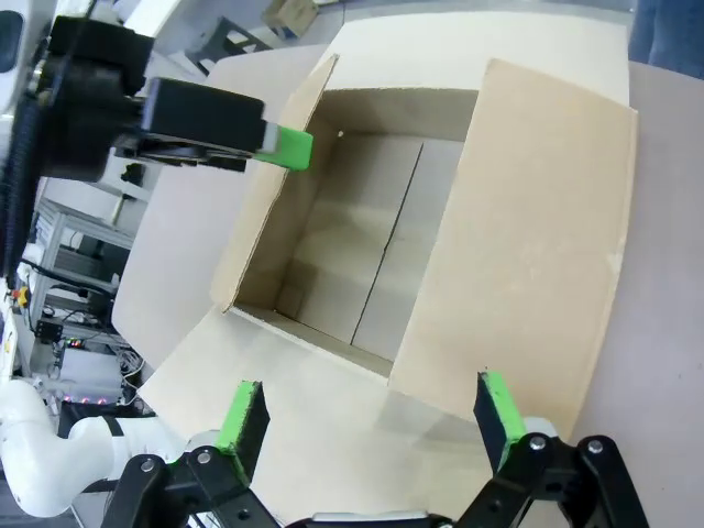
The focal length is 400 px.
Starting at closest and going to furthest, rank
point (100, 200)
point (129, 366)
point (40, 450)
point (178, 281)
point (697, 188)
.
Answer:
1. point (697, 188)
2. point (40, 450)
3. point (178, 281)
4. point (129, 366)
5. point (100, 200)

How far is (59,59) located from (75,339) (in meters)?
2.250

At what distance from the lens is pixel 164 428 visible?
642mm

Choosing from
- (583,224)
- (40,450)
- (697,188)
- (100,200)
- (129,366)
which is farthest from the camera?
(100,200)

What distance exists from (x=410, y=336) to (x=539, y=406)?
91mm

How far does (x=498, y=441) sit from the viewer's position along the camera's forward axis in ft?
0.347

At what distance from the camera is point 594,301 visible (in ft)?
0.715

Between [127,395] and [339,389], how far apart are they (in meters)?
2.354

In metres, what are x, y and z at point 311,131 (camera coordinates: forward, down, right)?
(0.447, -0.165, -0.054)

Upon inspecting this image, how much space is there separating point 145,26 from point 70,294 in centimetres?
170.9

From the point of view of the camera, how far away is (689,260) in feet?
0.889

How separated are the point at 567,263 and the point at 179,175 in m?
0.668

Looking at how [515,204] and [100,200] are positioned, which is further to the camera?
[100,200]

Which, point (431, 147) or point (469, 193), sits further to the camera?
point (431, 147)

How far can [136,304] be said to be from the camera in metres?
0.665

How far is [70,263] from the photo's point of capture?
1.967m

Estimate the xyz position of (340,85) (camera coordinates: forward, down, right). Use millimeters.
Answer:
(385, -195, -18)

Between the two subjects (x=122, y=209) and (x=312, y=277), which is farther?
(x=122, y=209)

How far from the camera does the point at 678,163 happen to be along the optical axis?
0.288m

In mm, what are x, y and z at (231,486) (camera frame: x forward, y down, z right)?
(82, 50, -30)

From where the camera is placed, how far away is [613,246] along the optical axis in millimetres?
220

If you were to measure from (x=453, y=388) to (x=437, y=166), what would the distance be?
0.264m

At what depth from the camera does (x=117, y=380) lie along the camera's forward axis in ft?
6.705
